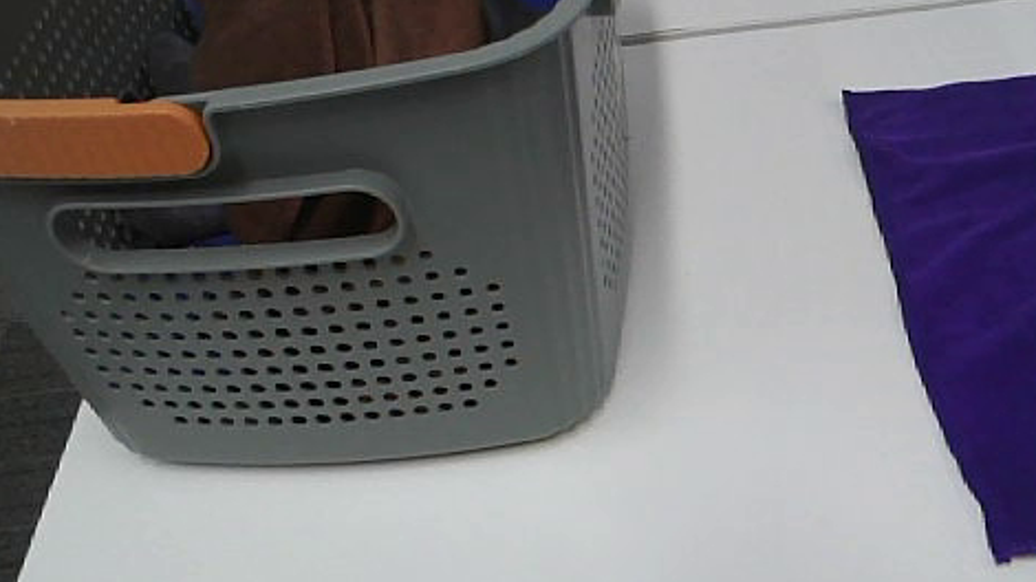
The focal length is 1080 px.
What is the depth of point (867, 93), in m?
0.622
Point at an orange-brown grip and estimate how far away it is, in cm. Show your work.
Position in the image: (49, 137)
Endpoints: (58, 100), (58, 179)
Size in pixels = 179 - 100 = 79 px
True size ~ 2.5 cm
Distance = focal length * true size / size in pixels = 1080 * 2.5 / 79 = 34.2 cm
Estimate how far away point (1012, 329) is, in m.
0.484
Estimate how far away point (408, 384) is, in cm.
43.7
